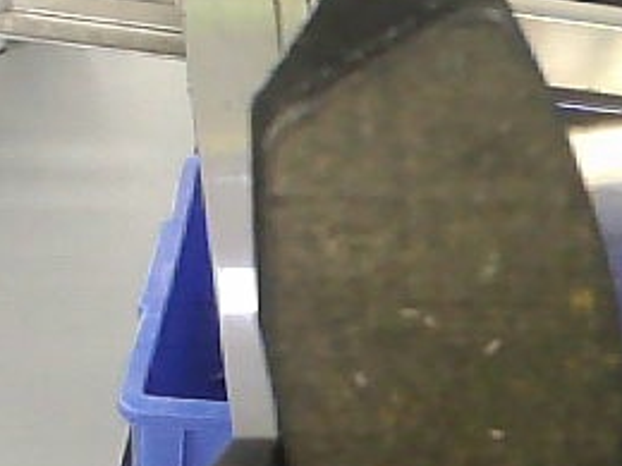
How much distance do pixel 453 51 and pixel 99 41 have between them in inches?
23.24

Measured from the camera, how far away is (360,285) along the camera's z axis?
0.103 m

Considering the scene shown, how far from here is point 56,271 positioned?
1.887 metres

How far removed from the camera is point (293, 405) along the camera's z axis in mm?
107

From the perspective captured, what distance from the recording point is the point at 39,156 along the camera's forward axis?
2.172 meters

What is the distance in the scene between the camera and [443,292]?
10.2cm

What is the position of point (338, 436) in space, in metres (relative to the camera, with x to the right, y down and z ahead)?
(0.003, 0.018, 0.106)

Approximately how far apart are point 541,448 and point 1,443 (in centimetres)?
155.9

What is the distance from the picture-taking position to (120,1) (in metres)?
0.662

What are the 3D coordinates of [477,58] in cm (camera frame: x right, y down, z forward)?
(1.5, -1.5, 10.2)

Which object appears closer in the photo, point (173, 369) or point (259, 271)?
point (259, 271)

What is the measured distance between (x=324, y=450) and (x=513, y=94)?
0.118 feet

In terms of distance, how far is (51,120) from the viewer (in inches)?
89.36

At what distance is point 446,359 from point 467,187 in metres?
0.015

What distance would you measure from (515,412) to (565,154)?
0.93 inches

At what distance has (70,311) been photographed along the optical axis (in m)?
1.798

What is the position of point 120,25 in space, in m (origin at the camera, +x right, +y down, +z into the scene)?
(-0.103, -0.114, 0.667)

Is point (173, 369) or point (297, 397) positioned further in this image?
point (173, 369)

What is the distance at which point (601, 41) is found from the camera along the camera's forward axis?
0.619 meters
